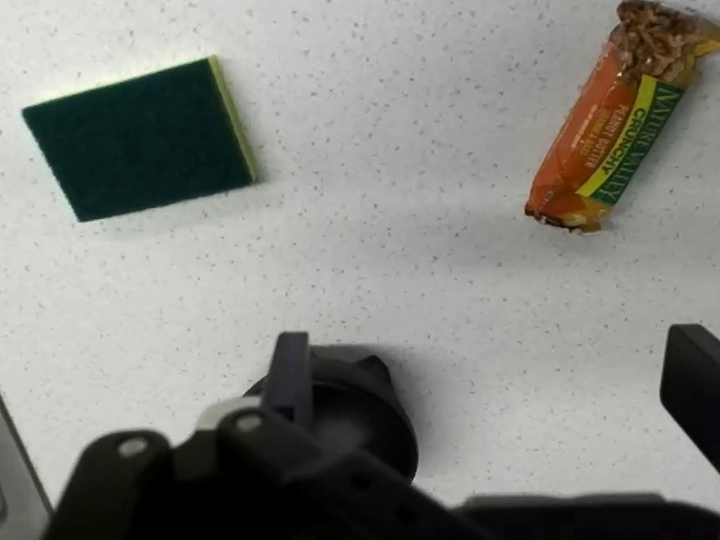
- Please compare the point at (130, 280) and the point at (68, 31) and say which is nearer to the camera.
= point at (68, 31)
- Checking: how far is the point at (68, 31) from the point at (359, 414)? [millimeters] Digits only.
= 269
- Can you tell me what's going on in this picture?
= A robot gripper is above a speckled white counter that holds a green and yellow sponge, a granola bar in its wrapper and a rounded black object partly hidden by the gripper.
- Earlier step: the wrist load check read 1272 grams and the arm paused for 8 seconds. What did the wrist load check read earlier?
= 1272 grams
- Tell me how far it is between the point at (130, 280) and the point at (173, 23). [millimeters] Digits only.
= 169
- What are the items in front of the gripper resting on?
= A white speckled countertop
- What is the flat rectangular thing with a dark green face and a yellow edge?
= A scouring sponge
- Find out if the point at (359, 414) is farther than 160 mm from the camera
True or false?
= true
